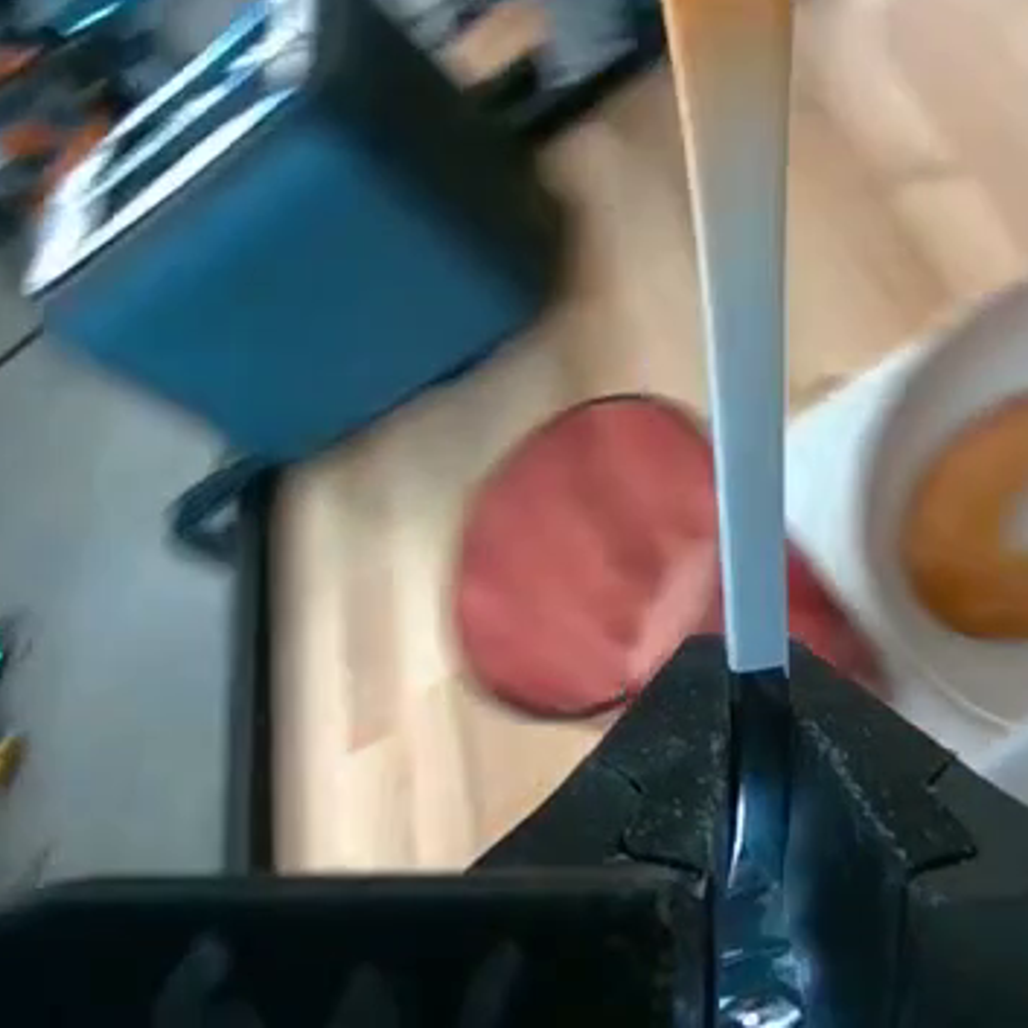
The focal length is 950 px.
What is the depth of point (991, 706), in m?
0.33
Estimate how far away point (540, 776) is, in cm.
42.2
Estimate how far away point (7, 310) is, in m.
3.75
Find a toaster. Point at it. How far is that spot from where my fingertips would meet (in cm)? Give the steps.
Where the fingertips would meet: pixel (745, 678), depth ≈ 11.0 cm
Toaster: pixel (275, 257), depth ≈ 46.5 cm
Forward = object depth - fingertip depth = 46.5 - 11.0 = 35.5 cm
Right of the fingertips ≈ -19.9 cm
Down from the fingertips ≈ -14.6 cm
Total distance = sqrt(forward^2 + right^2 + down^2) = sqrt(35.5^2 + (-19.9)^2 + (-14.6)^2) = 43.2 cm
